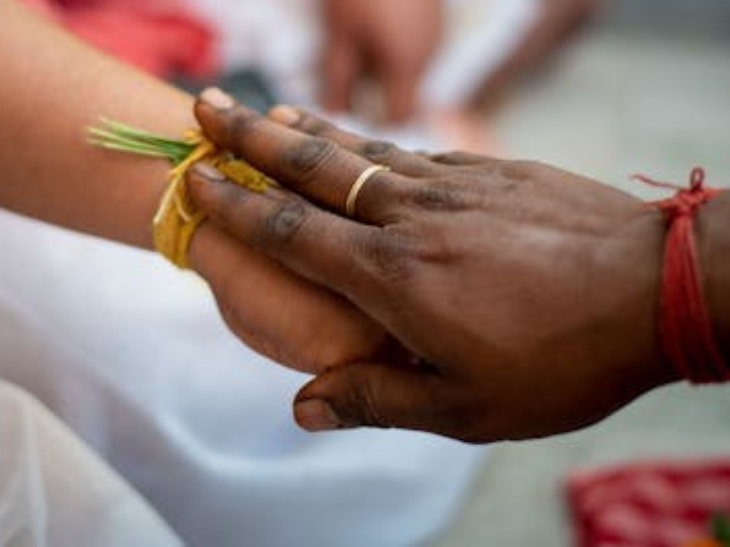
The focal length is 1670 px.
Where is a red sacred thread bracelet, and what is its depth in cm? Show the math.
Location: (685, 287)
Edges: (671, 183), (696, 382)
Size in pixels = √((696 − 671)² + (382 − 183)²) = 201 px
Actual size ≈ 6.2 cm
Distance = focal length × actual size / size in pixels = 1670 × 6.2 / 201 = 51.5 cm
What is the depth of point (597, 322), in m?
0.53
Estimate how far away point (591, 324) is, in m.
0.53
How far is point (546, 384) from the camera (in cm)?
53.4
